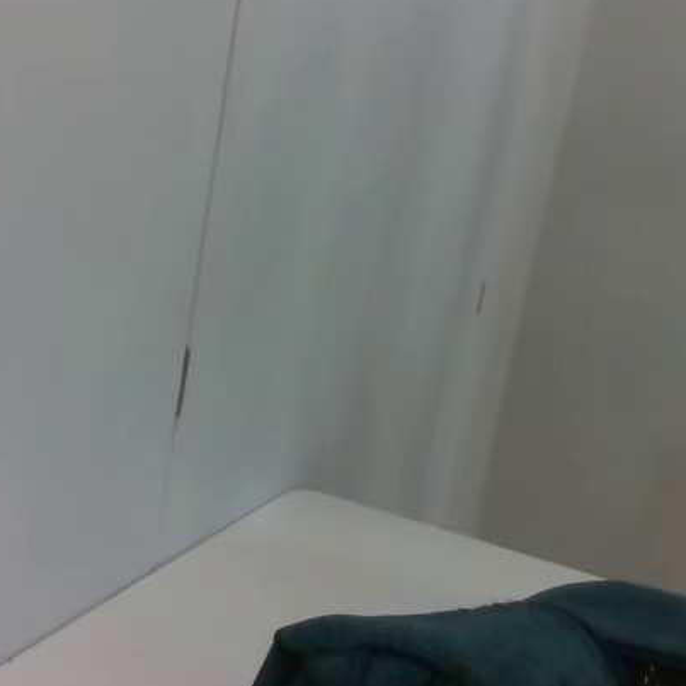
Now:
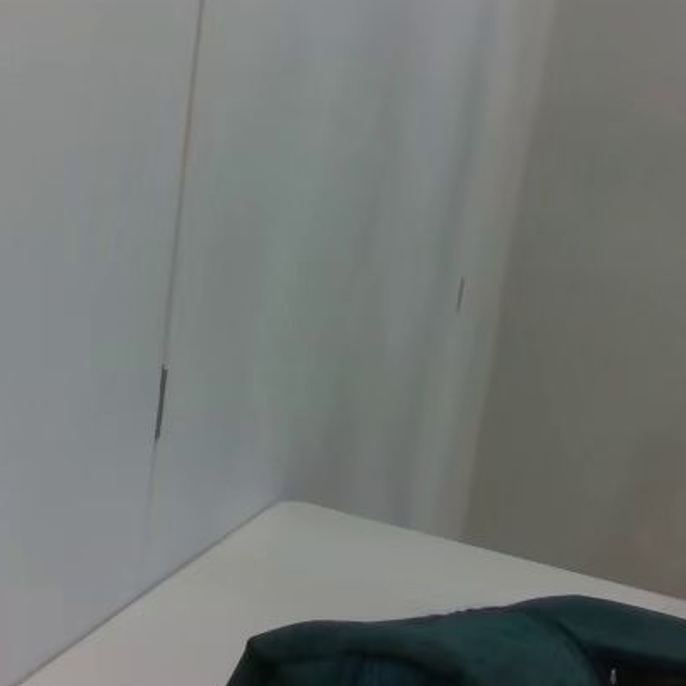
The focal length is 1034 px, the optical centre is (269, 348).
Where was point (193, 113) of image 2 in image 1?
[225, 103]
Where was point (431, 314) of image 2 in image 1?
[451, 312]
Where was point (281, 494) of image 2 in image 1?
[295, 481]
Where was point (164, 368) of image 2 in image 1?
[187, 347]
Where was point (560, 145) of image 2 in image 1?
[589, 150]
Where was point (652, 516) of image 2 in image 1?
[664, 524]
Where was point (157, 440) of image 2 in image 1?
[176, 420]
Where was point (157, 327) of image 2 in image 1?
[181, 310]
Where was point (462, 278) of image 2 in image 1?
[483, 278]
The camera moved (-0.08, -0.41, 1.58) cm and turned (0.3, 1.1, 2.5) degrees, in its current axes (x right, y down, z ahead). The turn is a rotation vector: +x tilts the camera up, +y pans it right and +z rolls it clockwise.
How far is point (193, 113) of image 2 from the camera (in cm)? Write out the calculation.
In image 1: (225, 103)
Lens distortion: small
Corrected for the turn = (225, 103) rotated by (-0.3, -1.1, -2.5) degrees = (195, 111)
Parallax in x = 195 − 193 = 2 px, too small to triangulate
Estimated depth ≈ 55.1 cm
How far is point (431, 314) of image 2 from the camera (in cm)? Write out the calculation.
In image 1: (451, 312)
Lens distortion: small
Corrected for the turn = (451, 312) rotated by (-0.3, -1.1, -2.5) degrees = (429, 310)
Parallax in y = 310 − 314 = -4 px, too small to triangulate
Estimated depth ≈ 113.4 cm
